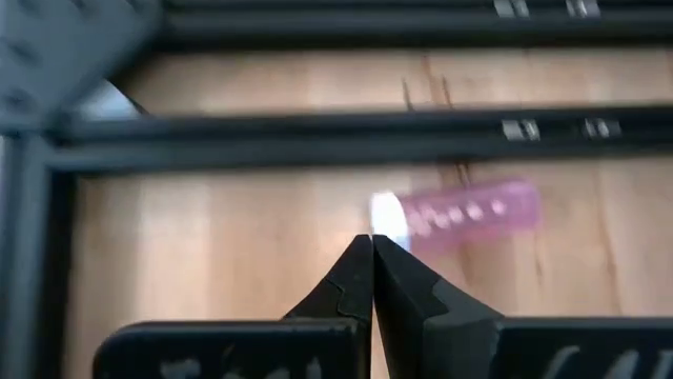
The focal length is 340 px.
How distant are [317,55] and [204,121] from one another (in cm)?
6.2

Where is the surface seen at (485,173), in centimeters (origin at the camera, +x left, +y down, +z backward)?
(-6.6, -0.7, -15.6)

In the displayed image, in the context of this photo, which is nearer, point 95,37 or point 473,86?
point 95,37

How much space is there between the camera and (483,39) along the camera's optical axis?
15.3cm

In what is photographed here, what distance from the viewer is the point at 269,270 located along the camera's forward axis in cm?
14.4

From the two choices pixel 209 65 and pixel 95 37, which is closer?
pixel 95 37

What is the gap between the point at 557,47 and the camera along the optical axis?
0.163 metres

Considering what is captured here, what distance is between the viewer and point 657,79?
167mm

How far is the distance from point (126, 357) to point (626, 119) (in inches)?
7.30

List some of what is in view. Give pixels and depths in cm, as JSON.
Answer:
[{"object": "pink bottle", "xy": [463, 214], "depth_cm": 15.2}]

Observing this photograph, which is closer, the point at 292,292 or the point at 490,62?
the point at 292,292

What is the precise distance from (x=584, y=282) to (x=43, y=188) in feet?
0.734

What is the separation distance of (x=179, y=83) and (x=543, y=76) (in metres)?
0.172

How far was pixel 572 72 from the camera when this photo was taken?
16.5 centimetres

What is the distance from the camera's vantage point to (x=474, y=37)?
0.151 m

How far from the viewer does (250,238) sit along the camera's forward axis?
14.5cm

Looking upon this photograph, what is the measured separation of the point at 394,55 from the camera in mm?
162

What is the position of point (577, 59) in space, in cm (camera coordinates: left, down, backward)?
(-11.6, -6.4, -16.6)
